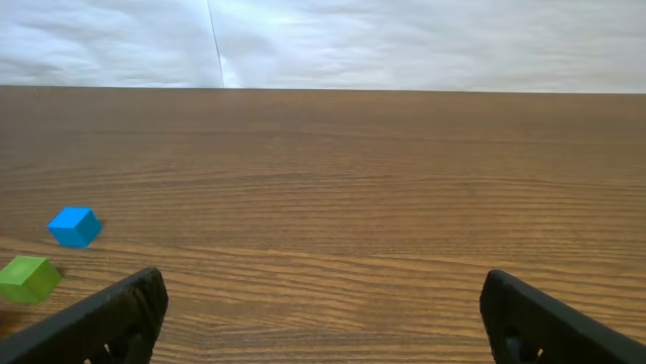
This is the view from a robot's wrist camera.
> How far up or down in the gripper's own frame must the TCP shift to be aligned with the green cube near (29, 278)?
down: 10.8 cm
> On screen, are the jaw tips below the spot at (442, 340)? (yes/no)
no
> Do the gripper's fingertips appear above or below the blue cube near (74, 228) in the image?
below
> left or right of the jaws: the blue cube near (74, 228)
left
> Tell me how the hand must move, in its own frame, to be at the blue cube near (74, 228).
left: 22.8 cm, then down: 10.1 cm, then forward: 16.6 cm
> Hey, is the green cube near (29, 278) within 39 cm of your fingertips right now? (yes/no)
yes
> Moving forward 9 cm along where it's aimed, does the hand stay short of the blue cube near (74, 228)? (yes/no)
yes
